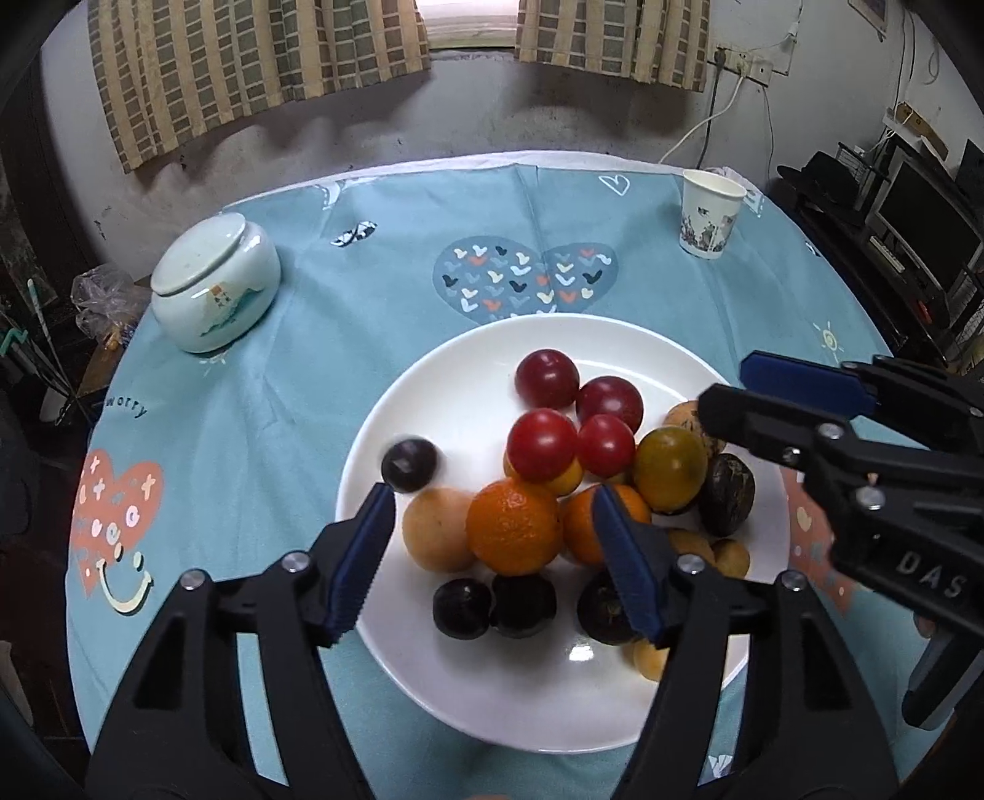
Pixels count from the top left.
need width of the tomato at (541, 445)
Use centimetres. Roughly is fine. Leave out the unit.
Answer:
3
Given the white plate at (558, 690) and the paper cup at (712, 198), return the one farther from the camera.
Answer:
paper cup
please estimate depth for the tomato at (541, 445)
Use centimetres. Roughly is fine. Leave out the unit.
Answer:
16
